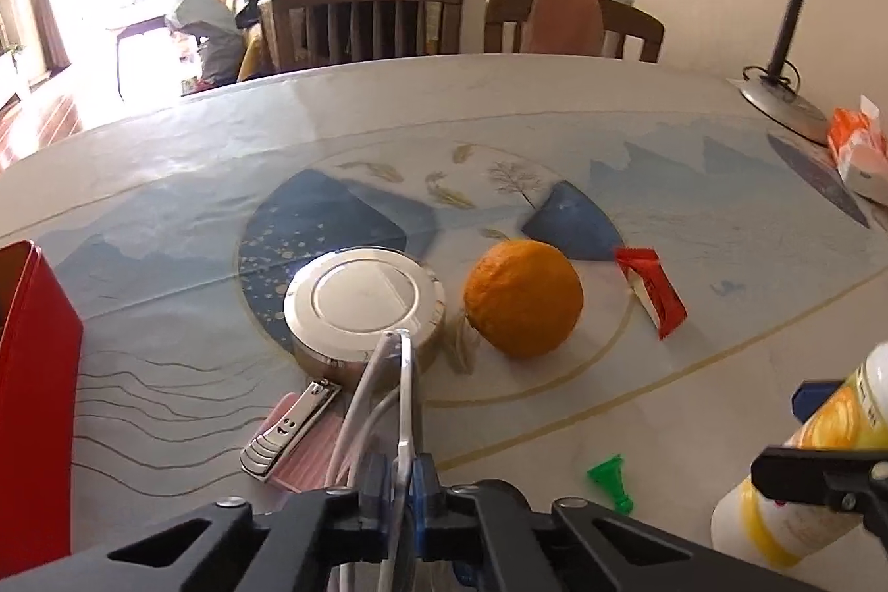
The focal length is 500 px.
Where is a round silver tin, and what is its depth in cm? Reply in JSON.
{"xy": [364, 305], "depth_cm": 22.6}
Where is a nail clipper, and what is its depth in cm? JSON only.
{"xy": [290, 430], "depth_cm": 19.7}
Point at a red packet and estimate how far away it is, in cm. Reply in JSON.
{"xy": [652, 292], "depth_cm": 24.4}
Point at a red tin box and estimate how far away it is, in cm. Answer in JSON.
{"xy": [33, 384], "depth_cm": 17.8}
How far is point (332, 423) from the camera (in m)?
0.21
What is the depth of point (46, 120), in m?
2.41
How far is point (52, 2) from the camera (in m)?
2.60
